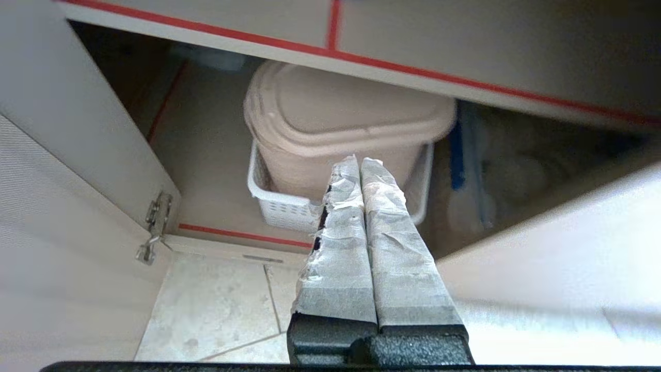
Next: pixel x=210, y=287 or pixel x=66, y=131, which is closer to the camera?
Answer:
pixel x=66, y=131
How far does the camera sit from pixel x=450, y=198? Give it in inches.
Answer:
21.8 inches
If you measured from the camera, would pixel x=43, y=141 or pixel x=94, y=238 be closer?
Answer:
pixel x=43, y=141
